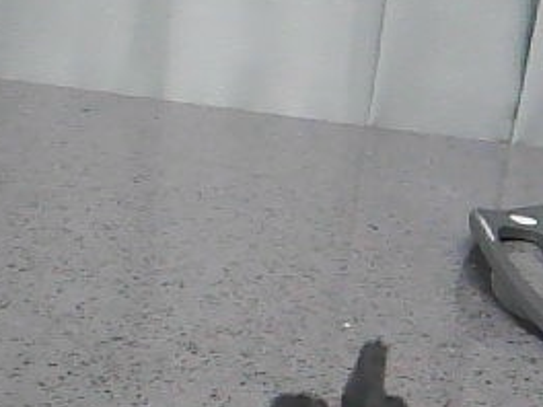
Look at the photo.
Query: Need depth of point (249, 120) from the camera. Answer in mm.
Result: 765 mm
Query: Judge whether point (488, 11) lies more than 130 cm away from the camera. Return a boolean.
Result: false
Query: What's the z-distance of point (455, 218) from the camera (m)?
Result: 0.584 m
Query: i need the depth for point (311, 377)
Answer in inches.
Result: 14.7 in
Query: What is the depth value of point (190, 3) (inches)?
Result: 30.2 in
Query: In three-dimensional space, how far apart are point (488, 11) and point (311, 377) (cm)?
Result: 45.8 cm
